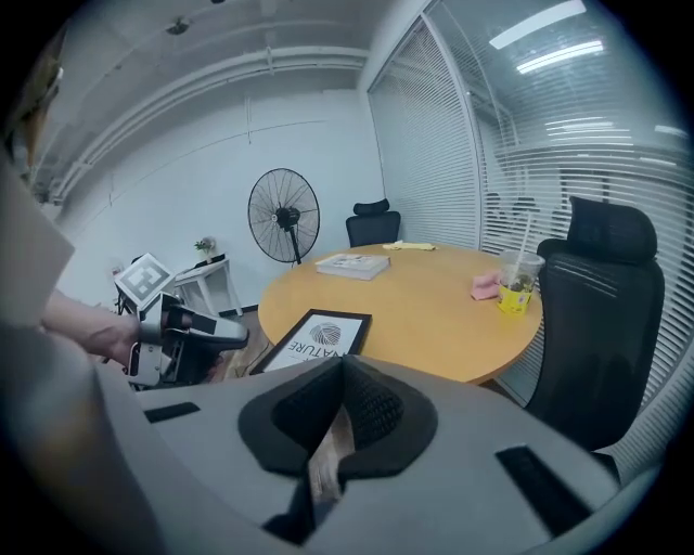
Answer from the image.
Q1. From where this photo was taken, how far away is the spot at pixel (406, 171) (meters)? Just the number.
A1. 1.199

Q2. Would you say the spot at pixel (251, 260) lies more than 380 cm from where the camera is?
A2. no

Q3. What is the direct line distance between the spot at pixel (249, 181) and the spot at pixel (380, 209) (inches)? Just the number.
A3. 57.4

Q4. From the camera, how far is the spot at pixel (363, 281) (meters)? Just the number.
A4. 0.541

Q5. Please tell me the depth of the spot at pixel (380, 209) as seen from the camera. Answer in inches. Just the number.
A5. 58.2

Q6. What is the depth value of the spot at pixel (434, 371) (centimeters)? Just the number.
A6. 20.1

